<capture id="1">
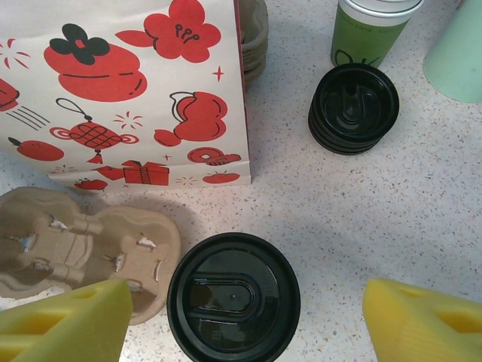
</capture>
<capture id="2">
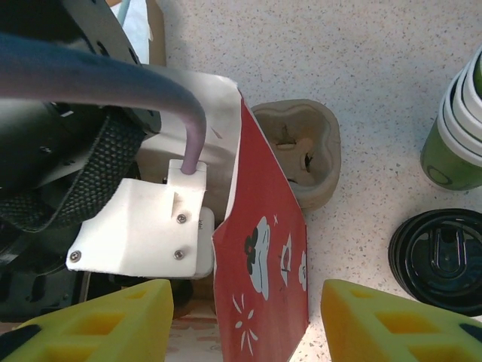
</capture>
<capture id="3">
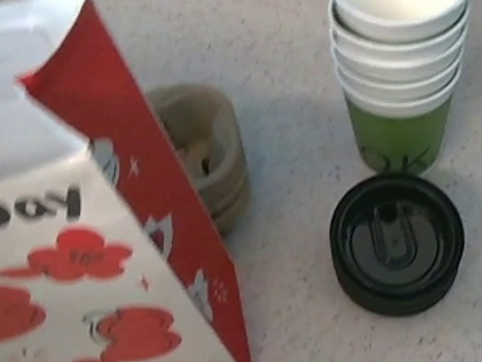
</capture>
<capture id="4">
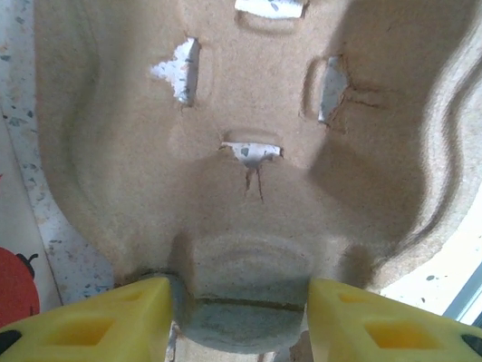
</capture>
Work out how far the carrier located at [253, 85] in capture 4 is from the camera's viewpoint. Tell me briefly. Estimated at 4.5 in.
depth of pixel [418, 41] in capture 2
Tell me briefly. About 14.8 in.
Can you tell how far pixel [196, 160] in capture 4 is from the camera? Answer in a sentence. I'd estimate 4.6 in.
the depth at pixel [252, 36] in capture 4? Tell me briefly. Somewhere near 4.4 in.
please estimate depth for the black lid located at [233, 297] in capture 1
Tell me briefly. Around 7.4 in.
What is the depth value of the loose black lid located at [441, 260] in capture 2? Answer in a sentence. The camera is 10.3 in from the loose black lid located at [441, 260] in capture 2.
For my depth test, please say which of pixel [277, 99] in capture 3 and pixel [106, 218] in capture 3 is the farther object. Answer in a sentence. Pixel [277, 99] in capture 3 sits farther back.
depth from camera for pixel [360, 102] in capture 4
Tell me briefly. Somewhere near 4.1 in.
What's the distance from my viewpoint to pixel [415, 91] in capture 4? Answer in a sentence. It's about 3.4 in away.
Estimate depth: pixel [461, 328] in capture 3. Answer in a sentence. It's roughly 16.5 in from the lens.
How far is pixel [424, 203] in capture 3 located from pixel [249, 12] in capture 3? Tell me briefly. Around 12.8 in.
